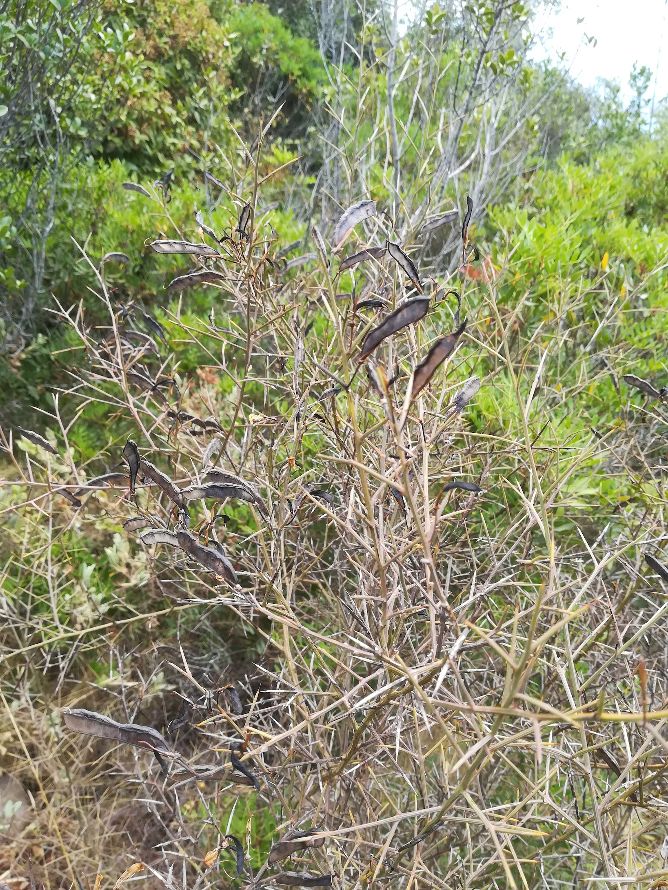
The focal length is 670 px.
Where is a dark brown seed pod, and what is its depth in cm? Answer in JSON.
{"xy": [114, 730], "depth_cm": 21.4}
